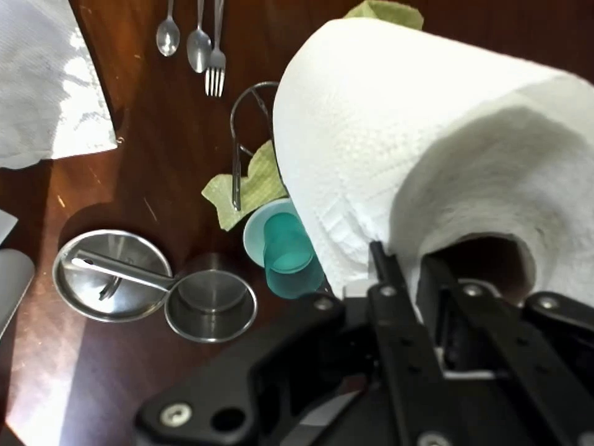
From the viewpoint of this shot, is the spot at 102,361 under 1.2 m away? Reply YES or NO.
YES

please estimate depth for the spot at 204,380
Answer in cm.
9.4 cm

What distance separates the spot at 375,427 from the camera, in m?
0.082 m

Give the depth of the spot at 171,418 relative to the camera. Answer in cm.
8.4 cm

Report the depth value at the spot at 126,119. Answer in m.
0.693 m

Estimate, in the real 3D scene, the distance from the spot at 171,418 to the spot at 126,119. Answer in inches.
26.7 in

